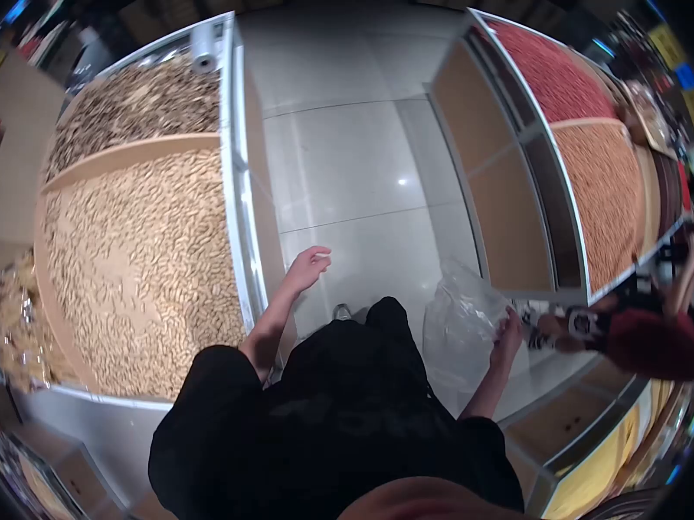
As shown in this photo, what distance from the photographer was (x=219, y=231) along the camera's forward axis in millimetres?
655

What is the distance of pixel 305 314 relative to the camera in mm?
1457

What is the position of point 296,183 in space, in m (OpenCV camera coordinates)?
(-0.297, -0.451, 1.507)

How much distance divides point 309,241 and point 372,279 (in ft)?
1.402

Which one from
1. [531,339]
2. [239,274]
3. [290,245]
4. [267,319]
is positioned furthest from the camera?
[531,339]

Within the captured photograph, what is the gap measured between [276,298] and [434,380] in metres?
0.503

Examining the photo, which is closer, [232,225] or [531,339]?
[232,225]

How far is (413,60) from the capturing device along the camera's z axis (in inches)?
66.28

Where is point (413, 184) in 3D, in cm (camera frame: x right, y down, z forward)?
(41.1, -45.8, 154.9)

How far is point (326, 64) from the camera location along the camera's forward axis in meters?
1.673

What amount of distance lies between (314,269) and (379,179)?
1165mm

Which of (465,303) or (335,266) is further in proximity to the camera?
(335,266)

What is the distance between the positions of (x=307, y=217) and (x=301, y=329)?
0.640 metres

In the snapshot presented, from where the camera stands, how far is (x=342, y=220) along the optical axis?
1527mm

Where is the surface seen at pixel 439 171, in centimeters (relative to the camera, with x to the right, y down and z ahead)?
(60.3, -56.6, 157.6)

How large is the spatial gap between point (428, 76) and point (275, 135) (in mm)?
1308

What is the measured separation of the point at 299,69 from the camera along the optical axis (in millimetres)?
1639

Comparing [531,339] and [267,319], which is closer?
[267,319]

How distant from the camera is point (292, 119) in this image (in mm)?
1509

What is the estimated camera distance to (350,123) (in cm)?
158.2

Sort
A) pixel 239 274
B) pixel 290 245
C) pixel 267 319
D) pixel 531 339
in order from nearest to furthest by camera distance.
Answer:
pixel 267 319 < pixel 239 274 < pixel 290 245 < pixel 531 339

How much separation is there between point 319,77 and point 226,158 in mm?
1506

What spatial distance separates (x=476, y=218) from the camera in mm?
1479
